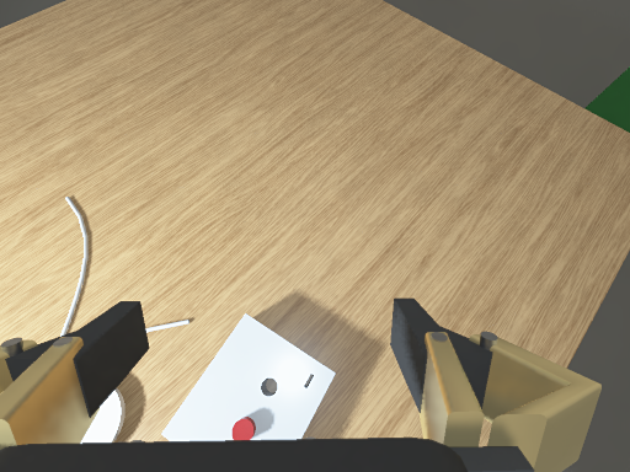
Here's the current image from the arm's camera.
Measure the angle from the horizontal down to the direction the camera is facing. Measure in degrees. 66
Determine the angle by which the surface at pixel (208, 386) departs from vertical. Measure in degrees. 90
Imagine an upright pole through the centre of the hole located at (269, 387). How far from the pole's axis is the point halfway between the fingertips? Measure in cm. 4.7
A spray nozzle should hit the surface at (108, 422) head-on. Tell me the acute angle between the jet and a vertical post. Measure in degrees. 0
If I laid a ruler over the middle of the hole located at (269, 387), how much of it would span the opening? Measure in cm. 1.8
